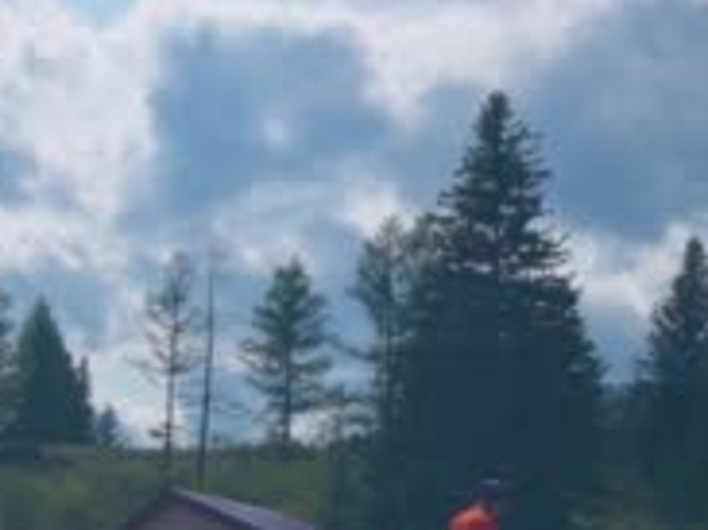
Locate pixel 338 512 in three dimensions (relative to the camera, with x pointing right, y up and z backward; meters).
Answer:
(-0.40, -6.63, -52.47)

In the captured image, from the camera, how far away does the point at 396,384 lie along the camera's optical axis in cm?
5234

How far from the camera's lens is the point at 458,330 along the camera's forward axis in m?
48.6

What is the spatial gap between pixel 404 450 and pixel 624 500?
739 cm

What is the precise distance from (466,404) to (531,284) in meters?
4.14

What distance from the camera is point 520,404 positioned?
47765 mm

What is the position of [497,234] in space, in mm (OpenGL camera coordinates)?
(3691, 792, -50428)

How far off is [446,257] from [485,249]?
3.32 ft

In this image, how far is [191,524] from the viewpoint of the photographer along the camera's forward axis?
30303 millimetres

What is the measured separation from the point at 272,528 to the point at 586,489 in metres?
19.1

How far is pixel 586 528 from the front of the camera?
48.5 metres

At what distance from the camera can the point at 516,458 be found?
47.1 metres

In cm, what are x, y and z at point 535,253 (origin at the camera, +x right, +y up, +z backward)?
(469, 30, -5043)

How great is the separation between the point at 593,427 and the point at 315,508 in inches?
460

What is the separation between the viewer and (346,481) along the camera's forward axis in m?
53.7

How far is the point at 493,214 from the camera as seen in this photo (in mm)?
50789

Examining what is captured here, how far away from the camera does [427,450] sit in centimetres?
4727

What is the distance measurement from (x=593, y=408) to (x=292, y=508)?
45.0ft
